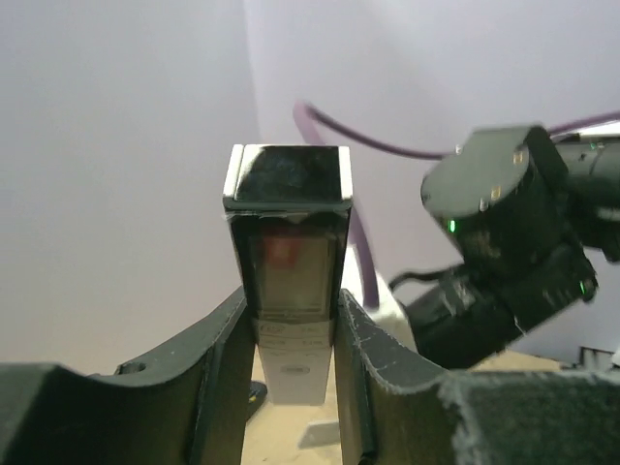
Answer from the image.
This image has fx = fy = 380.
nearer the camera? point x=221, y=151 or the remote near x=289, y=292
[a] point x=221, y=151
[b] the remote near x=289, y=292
b
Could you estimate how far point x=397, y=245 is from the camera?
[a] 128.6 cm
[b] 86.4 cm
b
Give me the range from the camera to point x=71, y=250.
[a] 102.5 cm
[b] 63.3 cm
b
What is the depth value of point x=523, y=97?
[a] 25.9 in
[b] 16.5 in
a
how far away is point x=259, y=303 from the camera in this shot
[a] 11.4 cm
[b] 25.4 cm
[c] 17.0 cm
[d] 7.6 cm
a
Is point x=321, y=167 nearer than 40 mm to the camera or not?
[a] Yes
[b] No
b
